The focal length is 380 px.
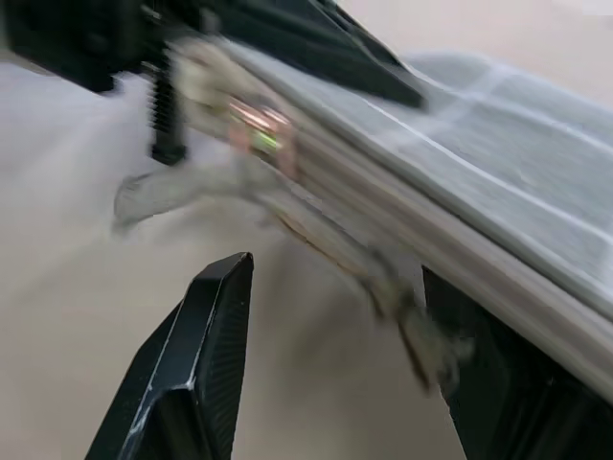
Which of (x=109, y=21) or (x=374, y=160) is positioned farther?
(x=109, y=21)

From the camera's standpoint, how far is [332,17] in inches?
3.39

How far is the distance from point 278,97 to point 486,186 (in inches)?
1.67

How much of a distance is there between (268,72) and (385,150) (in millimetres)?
30

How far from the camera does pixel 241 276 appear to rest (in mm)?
85

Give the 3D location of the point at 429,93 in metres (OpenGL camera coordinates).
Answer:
(0.031, 0.033, -0.090)

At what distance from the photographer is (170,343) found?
65 millimetres

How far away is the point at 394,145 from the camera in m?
0.069

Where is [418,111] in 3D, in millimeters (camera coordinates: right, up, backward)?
(26, 26, -84)

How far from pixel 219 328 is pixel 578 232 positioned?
0.207 ft

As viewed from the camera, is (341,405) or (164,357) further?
(341,405)

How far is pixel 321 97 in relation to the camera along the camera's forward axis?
7.4cm

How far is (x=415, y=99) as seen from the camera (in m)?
0.085

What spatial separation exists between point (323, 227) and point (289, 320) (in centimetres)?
2.8

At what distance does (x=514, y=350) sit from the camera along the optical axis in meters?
0.060

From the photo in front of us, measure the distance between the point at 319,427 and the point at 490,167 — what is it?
0.071 metres

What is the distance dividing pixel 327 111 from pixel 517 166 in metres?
0.039

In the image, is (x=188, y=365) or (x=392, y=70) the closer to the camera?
(x=188, y=365)

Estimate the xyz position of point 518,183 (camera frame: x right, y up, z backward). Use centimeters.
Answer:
(4.0, 0.9, -6.9)

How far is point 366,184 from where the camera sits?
68mm

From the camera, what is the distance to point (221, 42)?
84 millimetres
